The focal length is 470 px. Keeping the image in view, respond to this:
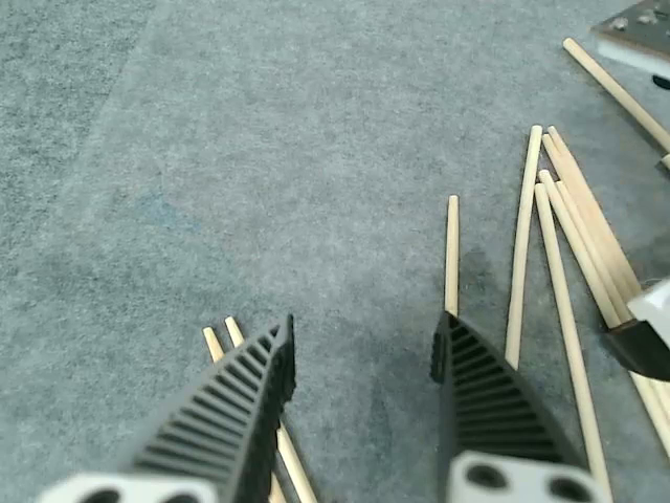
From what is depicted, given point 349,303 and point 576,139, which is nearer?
point 349,303

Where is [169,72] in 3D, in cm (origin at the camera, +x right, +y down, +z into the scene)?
(-9.2, -10.0, 26.5)

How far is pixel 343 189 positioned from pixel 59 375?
0.154 meters

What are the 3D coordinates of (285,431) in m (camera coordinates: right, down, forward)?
(-0.020, 0.074, 0.197)

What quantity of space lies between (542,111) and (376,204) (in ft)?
0.360

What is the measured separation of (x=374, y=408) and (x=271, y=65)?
0.628ft

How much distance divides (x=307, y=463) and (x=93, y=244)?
0.463ft

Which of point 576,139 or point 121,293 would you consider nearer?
point 121,293

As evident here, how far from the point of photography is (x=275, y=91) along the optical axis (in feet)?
0.859

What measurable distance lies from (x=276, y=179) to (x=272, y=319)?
7.2 cm

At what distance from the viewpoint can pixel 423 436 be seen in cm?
19.9

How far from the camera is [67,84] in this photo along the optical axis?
262 mm

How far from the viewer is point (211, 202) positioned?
236 millimetres

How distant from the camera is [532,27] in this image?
0.927 ft

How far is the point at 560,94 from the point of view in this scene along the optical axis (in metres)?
0.265

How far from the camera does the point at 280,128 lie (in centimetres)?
25.3

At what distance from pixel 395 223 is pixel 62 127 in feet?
0.598

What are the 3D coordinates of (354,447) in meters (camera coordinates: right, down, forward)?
(0.009, 0.081, 0.196)

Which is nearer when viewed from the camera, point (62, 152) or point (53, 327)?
point (53, 327)

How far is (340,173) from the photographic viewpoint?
0.800 ft

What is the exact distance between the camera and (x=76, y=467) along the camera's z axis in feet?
0.627
